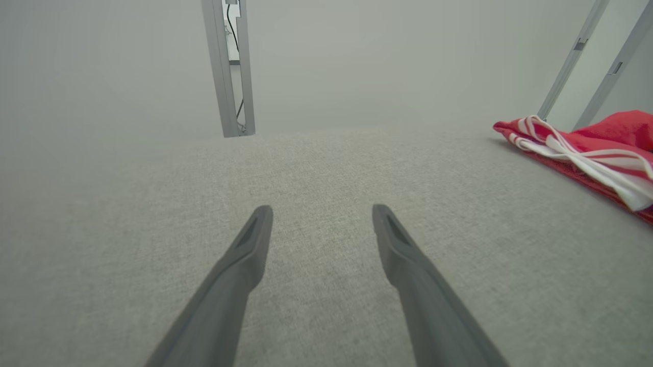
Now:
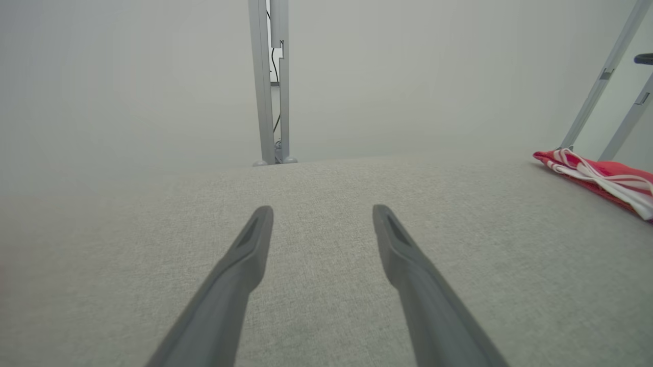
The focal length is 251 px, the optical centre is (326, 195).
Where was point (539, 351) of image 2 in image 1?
[566, 352]
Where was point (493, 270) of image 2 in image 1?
[496, 248]
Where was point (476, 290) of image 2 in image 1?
[478, 276]
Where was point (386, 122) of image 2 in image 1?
[360, 94]
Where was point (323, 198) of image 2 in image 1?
[283, 170]
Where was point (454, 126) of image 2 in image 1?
[431, 99]
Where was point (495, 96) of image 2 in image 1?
[472, 66]
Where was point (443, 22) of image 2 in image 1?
out of view
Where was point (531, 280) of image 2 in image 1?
[542, 258]
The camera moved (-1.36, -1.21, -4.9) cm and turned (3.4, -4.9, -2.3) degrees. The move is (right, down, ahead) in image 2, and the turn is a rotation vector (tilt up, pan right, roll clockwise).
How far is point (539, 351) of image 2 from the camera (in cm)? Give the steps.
In image 1: (566, 352)
Lens distortion: too large to triangulate
Depth ≈ 13.7 cm
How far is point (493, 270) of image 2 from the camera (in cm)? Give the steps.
In image 1: (496, 248)
Lens distortion: small
With the camera's turn undone = (496, 248) rotated by (-3.4, 4.9, 2.3) degrees = (530, 276)
Shift in x = 530 − 493 = 37 px
Pixels from centre = 530 − 326 = 204 px
Depth = (focal length × move right − pixels from centre × move ahead) / shift = (251 × (-1.36) − 204 × (-4.9)) / 37 = (-341.36 − (-999.6)) / 37 = 658.24 / 37 = 17.8 cm
